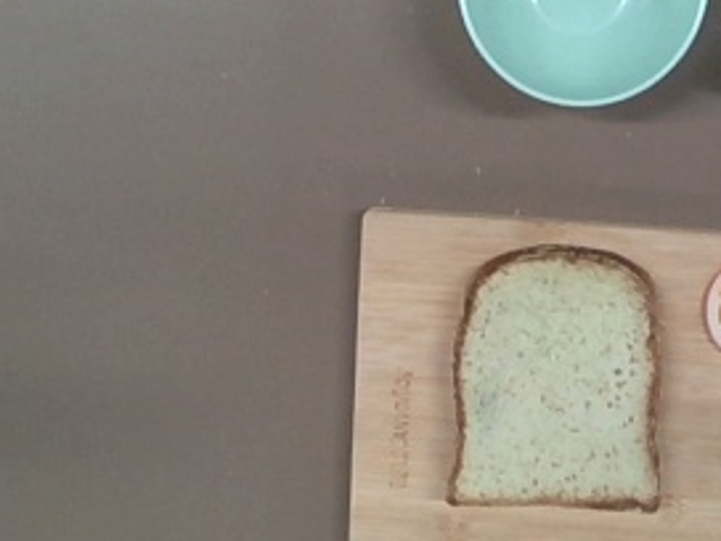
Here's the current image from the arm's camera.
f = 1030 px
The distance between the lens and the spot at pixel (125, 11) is 572 mm.
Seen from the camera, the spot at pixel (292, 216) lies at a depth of 579 mm.
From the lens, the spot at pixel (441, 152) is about 558 mm away.
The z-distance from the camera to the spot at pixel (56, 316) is 614 mm.
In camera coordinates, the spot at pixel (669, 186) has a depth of 541 mm.
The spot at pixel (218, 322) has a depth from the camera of 598 mm.
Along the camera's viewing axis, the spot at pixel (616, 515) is 571 mm out.
